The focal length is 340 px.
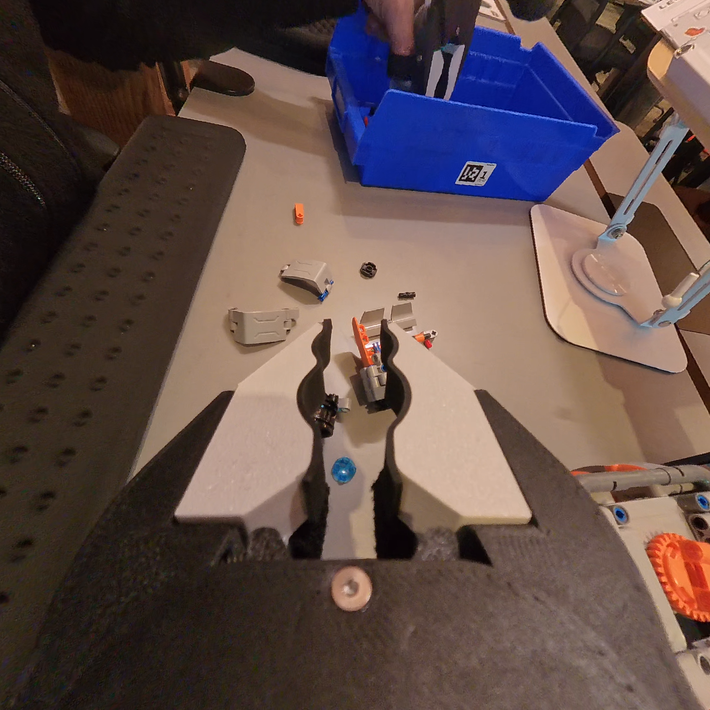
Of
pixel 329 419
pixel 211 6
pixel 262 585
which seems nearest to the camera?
pixel 262 585

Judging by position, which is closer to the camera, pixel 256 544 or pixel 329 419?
pixel 256 544

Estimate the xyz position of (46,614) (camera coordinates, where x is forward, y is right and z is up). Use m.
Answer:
(0.150, -0.138, -0.116)

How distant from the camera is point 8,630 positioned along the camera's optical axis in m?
0.15

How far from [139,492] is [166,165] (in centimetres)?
33.9

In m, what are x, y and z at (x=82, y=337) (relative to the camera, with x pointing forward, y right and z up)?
(0.216, -0.175, 0.011)

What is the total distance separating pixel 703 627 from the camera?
13.0 cm

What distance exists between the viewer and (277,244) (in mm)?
321

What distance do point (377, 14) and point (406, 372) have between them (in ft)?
1.40

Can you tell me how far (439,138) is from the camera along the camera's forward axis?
0.35 m

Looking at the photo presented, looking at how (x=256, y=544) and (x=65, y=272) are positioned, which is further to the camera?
(x=65, y=272)

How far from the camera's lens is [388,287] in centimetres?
32.6

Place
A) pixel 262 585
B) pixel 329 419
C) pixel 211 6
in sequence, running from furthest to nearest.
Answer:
pixel 211 6
pixel 329 419
pixel 262 585

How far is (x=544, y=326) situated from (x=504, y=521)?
0.34 m

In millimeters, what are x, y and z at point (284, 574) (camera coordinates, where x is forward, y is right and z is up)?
(51, -11, -33)

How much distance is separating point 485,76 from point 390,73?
7.92 inches

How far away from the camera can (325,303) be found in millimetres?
300

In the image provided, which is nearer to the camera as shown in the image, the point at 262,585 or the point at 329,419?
the point at 262,585

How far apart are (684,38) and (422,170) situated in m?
0.26

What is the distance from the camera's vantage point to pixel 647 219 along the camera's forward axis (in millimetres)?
510

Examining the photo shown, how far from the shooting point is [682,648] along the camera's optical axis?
116 millimetres

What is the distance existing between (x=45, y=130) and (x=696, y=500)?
42.7 cm

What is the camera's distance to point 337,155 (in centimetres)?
41.2
